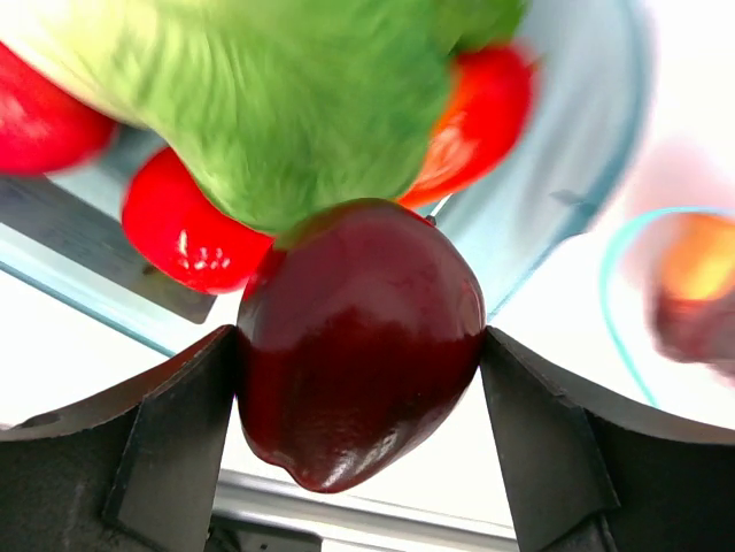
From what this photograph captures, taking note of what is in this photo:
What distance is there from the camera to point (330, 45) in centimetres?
16.6

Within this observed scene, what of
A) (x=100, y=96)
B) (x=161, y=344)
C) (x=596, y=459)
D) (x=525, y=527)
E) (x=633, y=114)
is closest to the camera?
(x=596, y=459)

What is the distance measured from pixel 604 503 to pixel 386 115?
0.15 m

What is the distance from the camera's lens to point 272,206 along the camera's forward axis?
0.18 meters

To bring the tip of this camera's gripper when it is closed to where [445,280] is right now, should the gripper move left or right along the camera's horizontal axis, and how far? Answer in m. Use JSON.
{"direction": "right", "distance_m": 0.022}

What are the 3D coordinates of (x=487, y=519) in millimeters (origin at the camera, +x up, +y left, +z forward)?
(-211, -105, 393)

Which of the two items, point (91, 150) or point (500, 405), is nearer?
point (500, 405)

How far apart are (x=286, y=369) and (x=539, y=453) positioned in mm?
62

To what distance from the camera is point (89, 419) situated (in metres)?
0.07

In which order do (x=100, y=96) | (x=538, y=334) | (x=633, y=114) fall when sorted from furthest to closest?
(x=538, y=334), (x=633, y=114), (x=100, y=96)

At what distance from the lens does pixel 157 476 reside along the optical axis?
8.6 cm

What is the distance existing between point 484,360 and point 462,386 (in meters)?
0.02

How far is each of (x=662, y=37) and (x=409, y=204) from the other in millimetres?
178

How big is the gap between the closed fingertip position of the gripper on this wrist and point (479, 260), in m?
0.17

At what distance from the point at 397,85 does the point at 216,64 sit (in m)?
0.07

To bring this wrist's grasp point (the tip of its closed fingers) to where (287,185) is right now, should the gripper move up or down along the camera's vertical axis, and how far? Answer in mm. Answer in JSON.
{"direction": "up", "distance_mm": 57}

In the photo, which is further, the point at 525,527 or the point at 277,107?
the point at 277,107

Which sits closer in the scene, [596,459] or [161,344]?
[596,459]

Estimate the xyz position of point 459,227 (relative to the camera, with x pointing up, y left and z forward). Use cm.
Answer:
(3.4, -5.9, 29.0)

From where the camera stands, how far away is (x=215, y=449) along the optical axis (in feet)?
0.39

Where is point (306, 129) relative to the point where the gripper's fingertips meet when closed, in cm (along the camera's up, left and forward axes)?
(7.7, 2.2, 2.2)

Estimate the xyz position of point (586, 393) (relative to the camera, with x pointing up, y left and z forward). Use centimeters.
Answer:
(-2.3, -4.4, 9.0)

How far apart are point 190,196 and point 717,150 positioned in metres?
0.31

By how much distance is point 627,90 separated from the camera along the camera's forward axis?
0.19 meters

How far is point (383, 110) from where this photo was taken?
0.584ft

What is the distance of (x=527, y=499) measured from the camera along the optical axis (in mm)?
105

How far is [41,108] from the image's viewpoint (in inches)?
7.35
